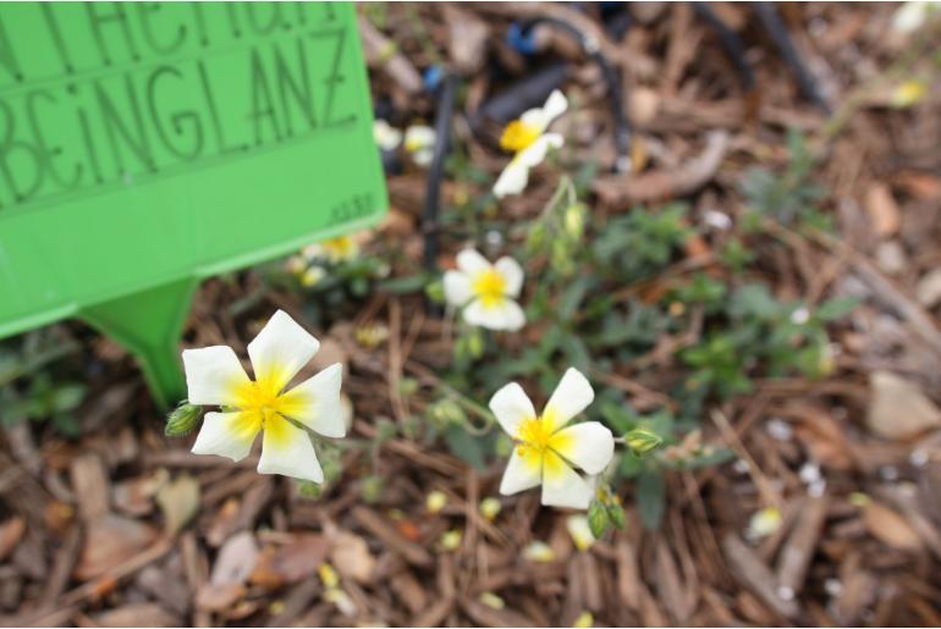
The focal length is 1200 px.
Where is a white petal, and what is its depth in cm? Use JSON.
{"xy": [281, 349], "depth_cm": 24.0}
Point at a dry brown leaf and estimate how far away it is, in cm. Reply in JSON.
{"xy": [111, 545], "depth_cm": 31.2}
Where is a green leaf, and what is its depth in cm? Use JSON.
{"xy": [651, 498], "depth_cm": 30.8}
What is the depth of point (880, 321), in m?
0.372
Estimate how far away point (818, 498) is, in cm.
33.1
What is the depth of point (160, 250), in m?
0.289
